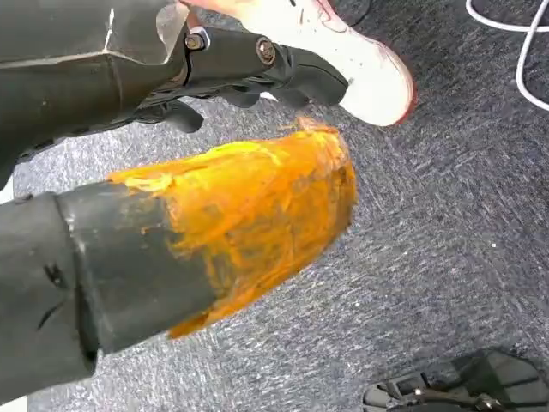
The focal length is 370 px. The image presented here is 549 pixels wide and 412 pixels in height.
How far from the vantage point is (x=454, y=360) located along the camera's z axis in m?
0.518

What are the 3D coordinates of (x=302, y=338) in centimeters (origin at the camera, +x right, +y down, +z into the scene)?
(4.8, 23.4, 65.1)

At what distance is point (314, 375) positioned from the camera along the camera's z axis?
63.0 cm

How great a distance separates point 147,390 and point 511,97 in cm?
91.7

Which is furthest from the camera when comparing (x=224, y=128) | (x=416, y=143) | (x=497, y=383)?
(x=224, y=128)

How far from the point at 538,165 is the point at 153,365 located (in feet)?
2.753

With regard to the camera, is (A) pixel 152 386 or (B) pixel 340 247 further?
(A) pixel 152 386

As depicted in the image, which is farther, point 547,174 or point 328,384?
point 328,384

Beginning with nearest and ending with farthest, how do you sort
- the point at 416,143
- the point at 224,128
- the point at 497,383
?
the point at 497,383 < the point at 416,143 < the point at 224,128

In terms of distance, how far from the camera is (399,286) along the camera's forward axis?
1.894ft

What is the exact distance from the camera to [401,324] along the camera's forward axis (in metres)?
0.567

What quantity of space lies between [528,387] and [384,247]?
0.802 ft

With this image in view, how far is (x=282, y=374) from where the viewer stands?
663mm

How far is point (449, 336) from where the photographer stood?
53.1 cm

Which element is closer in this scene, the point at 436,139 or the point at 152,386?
the point at 436,139

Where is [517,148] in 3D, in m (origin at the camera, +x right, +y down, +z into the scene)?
(0.330, -0.078, 0.522)

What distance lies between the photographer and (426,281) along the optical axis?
55.7 centimetres

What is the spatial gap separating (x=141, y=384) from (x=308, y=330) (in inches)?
19.09

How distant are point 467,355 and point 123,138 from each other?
3.127ft

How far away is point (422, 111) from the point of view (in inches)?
23.55

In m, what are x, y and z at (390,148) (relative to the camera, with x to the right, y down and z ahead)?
(0.189, -0.095, 0.616)

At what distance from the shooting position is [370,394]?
1.835ft

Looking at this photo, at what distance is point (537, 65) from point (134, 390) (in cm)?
101.5
